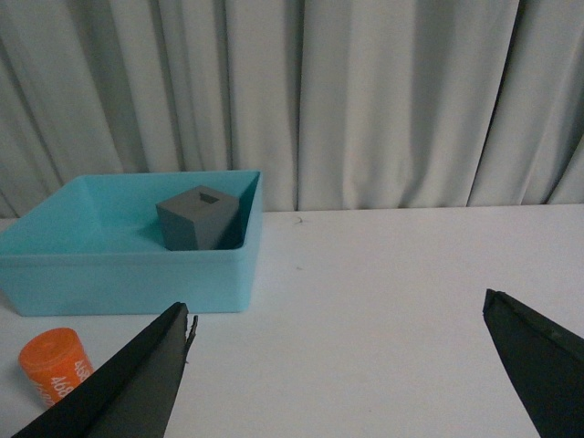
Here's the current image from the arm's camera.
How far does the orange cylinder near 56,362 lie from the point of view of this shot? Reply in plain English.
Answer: Around 0.312 m.
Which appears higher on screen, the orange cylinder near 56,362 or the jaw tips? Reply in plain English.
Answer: In the picture, the jaw tips appear higher than the orange cylinder near 56,362.
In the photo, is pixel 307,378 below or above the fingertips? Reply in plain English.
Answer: In the photo, pixel 307,378 is below the fingertips.
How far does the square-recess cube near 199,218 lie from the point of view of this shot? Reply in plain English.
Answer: Around 0.507 m.
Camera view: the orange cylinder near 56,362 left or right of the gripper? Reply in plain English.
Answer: I'd say left.
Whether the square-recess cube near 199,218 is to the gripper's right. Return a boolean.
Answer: false
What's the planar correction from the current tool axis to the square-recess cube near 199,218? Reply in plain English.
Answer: It's 0.139 m left and 0.178 m down.
